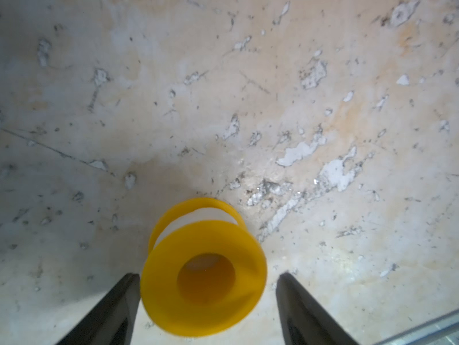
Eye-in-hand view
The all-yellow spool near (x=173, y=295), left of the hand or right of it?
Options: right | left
left
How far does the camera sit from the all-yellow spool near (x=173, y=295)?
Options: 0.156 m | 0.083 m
0.083 m
